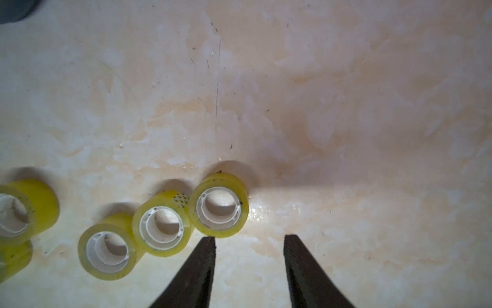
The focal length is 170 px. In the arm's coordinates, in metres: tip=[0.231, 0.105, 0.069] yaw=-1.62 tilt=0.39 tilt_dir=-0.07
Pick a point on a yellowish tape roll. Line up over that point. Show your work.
Yellowish tape roll: pixel (219, 221)
Where the gripper would land: (246, 212)
Error right in the picture ≈ -0.024 m
Error up in the picture ≈ -0.009 m
Picture right, in the arm's axes = (cos(yaw), sin(yaw)) = (cos(-1.62), sin(-1.62)) = (-0.049, -0.999)
Picture up, in the arm's axes = (-sin(yaw), cos(yaw)) = (0.999, -0.049)
Move = error right × picture right + error up × picture up = -0.024 × (-0.049, -0.999) + (-0.009) × (0.999, -0.049) = (-0.008, 0.024) m
New position = tip + move = (0.231, 0.105) + (-0.008, 0.024) = (0.223, 0.129) m
Distance to move = √((-0.008)² + 0.024²) = 0.025 m
Lined up already (within 0.02 m)? 0.025 ≥ 0.02, so no
